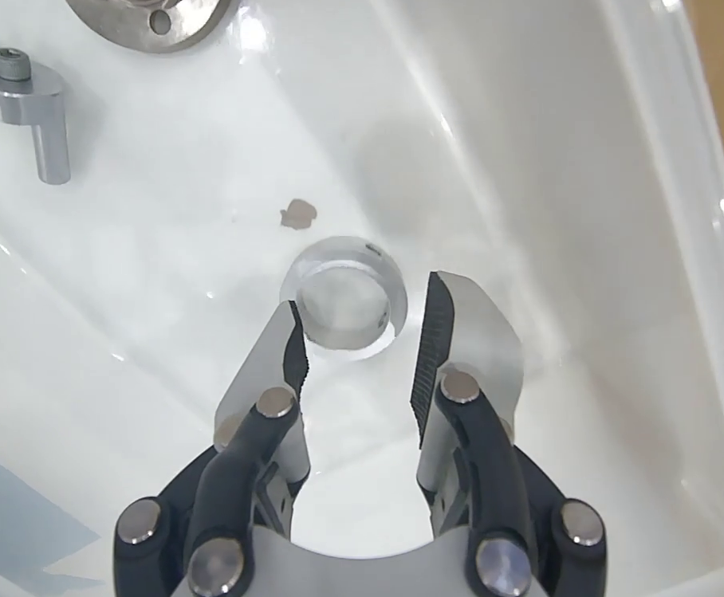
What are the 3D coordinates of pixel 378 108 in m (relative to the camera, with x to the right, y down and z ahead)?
(0.005, -0.067, 0.131)

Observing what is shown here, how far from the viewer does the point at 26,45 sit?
0.124 m

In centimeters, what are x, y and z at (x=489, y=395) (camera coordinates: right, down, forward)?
(2.9, 2.3, 8.7)

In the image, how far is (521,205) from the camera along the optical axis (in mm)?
143

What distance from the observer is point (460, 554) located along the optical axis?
0.062m

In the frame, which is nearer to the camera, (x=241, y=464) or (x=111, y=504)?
(x=241, y=464)

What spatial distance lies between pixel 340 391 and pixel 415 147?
0.118 metres

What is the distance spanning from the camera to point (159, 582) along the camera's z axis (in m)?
0.065

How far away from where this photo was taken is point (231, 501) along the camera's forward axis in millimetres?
69

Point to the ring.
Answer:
[338,251]

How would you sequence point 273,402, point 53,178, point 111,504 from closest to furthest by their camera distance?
point 273,402 → point 53,178 → point 111,504

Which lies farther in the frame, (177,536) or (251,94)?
(251,94)

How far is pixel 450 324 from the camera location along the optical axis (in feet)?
0.328

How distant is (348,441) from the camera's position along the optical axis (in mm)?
206

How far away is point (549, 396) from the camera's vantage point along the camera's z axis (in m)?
0.186

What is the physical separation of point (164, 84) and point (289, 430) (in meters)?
0.125

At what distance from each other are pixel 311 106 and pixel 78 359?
6.36 inches

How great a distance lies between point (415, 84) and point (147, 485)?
0.249 m
